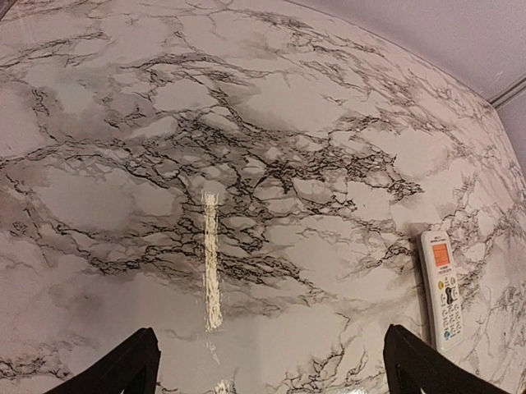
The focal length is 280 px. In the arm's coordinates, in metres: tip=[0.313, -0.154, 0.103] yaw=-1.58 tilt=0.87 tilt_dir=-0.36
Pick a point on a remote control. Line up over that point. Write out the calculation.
Remote control: pixel (442, 295)
Going straight down, the gripper lands at: (219, 329)
Offset right in the image ~ 0.217 m
Offset up in the image ~ 0.012 m
Image right, in the arm's axes = (cos(yaw), sin(yaw)) = (cos(-1.58), sin(-1.58)) = (-0.009, -1.000)
Image up, in the arm's axes = (-sin(yaw), cos(yaw)) = (1.000, -0.009)
Move = offset right * image right + offset up * image up = 0.217 * (-0.009, -1.000) + 0.012 * (1.000, -0.009) = (0.010, -0.217) m
New position = tip + move = (0.313, -0.154) + (0.010, -0.217) = (0.323, -0.371) m
Length of the move = sqrt(0.010**2 + (-0.217)**2) = 0.217 m
Lined up before moving (within 0.02 m)? 0.217 >= 0.02, so no
